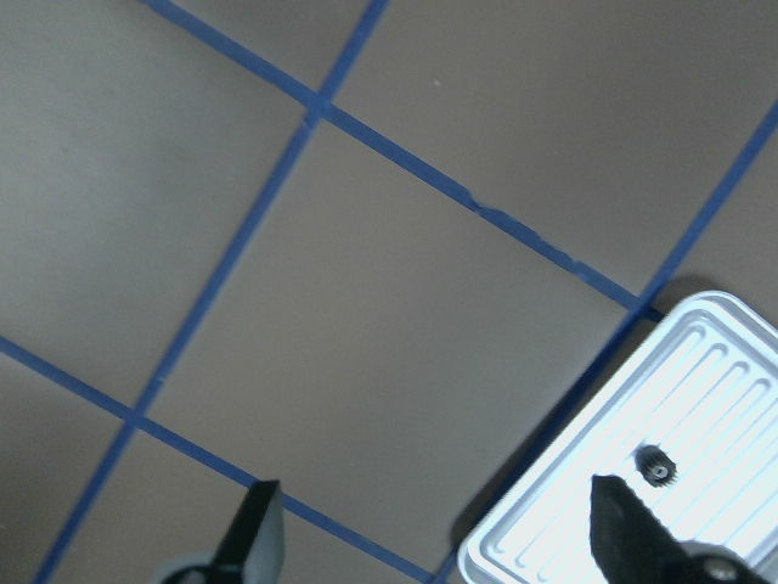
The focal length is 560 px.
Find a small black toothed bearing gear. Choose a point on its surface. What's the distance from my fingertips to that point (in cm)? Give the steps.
Where the fingertips would meet: at (434, 499), depth: about 16.0 cm
Small black toothed bearing gear: at (654, 465), depth: about 36.7 cm
Ahead = object depth - fingertip depth = 36.7 - 16.0 = 20.7 cm
Right of the fingertips: about 15.8 cm
Down from the fingertips: about 5.6 cm
Total distance = sqrt(ahead^2 + right^2 + down^2) = sqrt(20.7^2 + 15.8^2 + 5.6^2) = 26.6 cm
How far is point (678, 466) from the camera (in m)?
0.379
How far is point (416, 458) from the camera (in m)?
0.383
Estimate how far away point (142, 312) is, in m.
0.366
